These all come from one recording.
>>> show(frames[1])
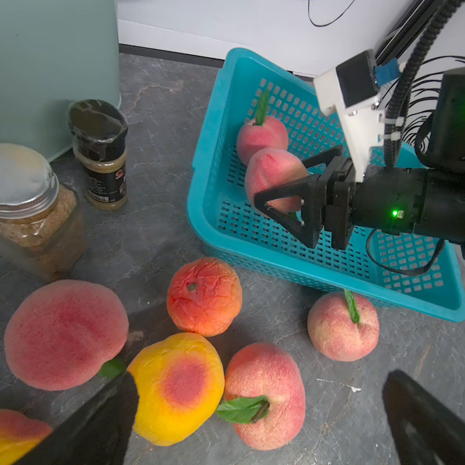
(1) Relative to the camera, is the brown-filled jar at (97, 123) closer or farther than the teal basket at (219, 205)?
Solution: closer
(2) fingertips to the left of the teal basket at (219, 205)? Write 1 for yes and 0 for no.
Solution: 0
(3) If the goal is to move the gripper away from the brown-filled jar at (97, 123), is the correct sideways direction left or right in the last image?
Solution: right
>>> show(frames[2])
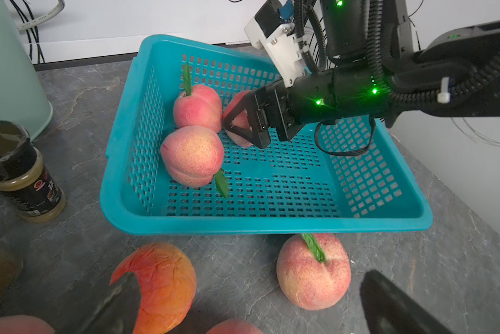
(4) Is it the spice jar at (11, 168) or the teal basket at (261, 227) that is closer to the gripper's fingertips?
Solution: teal basket
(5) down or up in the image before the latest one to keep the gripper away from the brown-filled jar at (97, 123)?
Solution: down
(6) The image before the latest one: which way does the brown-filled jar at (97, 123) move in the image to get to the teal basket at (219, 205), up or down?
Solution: down
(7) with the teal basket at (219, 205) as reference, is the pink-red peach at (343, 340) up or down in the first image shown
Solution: down
